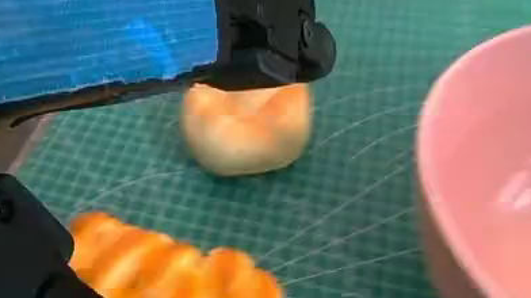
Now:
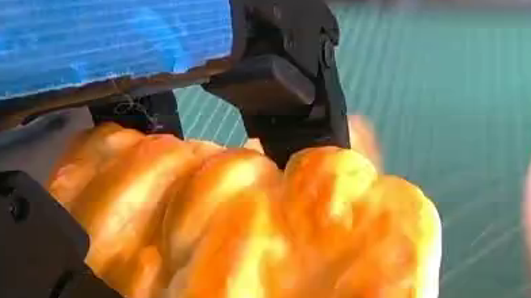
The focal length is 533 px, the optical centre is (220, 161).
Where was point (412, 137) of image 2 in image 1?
[344, 72]
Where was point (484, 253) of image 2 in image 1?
[395, 173]
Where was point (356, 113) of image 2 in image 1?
hidden
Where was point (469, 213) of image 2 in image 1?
[386, 140]
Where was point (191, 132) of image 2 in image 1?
hidden
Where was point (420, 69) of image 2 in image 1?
[356, 10]
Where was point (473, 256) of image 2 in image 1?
[386, 175]
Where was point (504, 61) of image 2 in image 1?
[429, 7]
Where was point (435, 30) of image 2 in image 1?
out of view
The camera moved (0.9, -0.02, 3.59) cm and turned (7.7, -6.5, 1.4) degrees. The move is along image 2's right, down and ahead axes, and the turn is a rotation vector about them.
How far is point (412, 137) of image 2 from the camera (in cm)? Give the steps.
Match in image 1: (344, 72)
Lens distortion: small
Without the rotation = (344, 72) rotated by (-7.7, 6.5, -1.4) degrees = (406, 139)
Parallax in x = 406 - 412 = -6 px, too small to triangulate
Estimated depth ≈ 32.6 cm
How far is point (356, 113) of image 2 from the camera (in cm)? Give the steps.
Match in image 1: hidden, so can't triangulate
Estimated depth ≈ 35.1 cm
